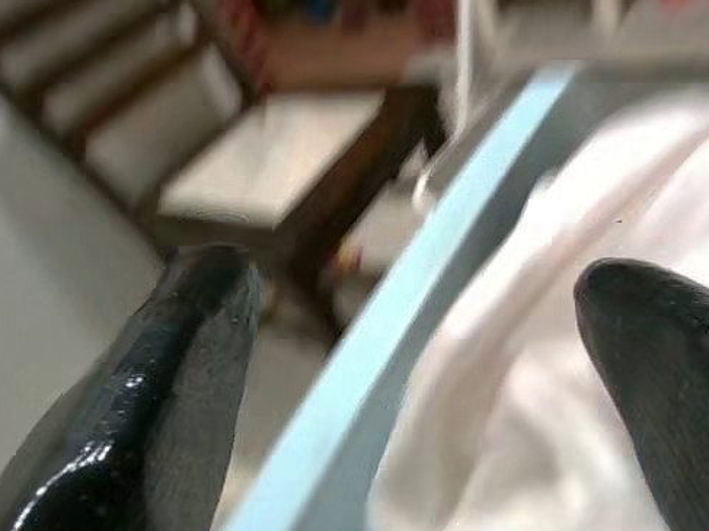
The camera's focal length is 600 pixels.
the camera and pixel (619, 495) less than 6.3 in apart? Yes.
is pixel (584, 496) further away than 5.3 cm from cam Yes.
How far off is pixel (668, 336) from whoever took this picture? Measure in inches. 2.9 in.
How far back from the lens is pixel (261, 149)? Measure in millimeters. 960 mm.
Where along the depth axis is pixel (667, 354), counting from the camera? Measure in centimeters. 7.6 cm.
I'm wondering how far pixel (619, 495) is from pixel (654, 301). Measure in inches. 1.5 in.
